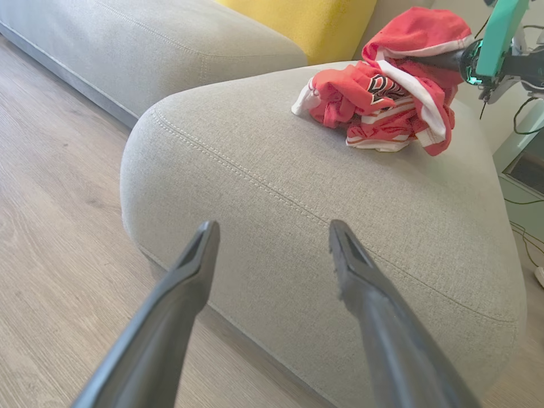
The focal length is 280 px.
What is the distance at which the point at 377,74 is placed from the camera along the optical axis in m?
0.302

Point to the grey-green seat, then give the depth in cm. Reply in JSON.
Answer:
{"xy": [318, 186], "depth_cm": 30.3}

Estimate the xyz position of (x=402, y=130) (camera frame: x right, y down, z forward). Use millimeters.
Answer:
(162, -92, 338)

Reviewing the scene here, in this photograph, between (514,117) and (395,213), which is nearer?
(395,213)

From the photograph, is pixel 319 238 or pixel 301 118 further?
pixel 301 118

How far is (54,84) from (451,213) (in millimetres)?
1223

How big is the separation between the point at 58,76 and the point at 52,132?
14.65 inches

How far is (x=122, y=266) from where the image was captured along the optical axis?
540 mm

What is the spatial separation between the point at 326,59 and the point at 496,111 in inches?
32.86

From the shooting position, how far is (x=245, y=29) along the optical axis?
77.3 centimetres

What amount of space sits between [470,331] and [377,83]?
10.38 inches

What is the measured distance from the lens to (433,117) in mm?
302

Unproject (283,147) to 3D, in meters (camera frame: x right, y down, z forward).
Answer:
(0.014, -0.068, 0.333)

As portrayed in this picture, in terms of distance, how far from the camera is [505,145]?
116.8 cm

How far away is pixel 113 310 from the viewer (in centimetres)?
47.9

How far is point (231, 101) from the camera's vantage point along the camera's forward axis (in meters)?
0.386

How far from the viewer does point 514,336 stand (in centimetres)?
25.6

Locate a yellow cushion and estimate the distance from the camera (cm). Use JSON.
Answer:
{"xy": [306, 22], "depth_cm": 93.4}
